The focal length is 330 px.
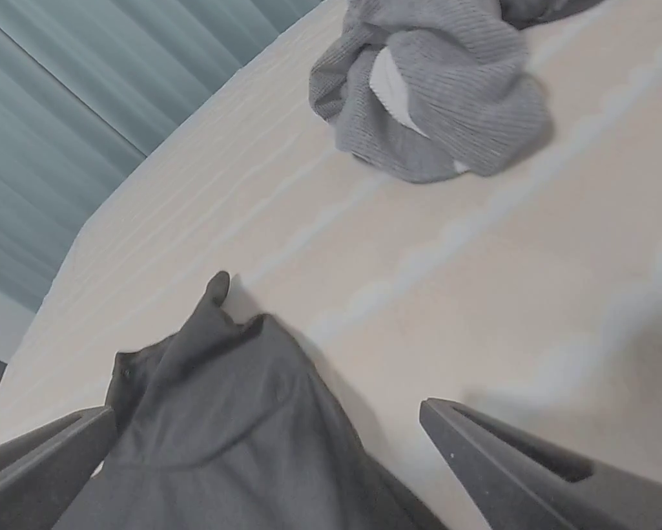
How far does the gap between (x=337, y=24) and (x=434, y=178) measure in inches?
21.32

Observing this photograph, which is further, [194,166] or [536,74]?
[194,166]

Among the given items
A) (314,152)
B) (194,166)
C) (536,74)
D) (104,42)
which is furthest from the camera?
(104,42)

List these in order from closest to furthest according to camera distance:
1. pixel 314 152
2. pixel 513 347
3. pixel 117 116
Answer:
pixel 513 347, pixel 314 152, pixel 117 116

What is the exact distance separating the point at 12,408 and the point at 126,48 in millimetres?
1303

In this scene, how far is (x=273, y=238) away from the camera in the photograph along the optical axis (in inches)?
10.14

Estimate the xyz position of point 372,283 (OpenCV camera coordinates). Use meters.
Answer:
(0.022, 0.010, 0.180)

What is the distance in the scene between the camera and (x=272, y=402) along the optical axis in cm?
15.6

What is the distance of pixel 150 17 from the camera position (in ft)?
3.137

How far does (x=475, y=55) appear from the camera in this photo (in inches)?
6.11

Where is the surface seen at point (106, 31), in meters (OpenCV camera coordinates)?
(-0.840, -0.924, 0.937)

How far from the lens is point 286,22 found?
1088 millimetres

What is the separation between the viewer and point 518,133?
0.152 metres

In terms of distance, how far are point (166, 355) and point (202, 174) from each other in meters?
0.358

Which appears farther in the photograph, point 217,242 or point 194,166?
point 194,166

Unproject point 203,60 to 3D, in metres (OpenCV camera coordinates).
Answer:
(-0.475, -0.806, 1.111)

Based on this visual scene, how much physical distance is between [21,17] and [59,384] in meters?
1.514

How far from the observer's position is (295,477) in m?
0.130

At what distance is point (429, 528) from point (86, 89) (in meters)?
1.643

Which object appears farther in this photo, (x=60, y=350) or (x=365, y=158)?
(x=60, y=350)

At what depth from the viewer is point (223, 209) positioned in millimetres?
352

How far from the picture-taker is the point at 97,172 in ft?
4.295

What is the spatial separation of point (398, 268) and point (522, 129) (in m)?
0.093
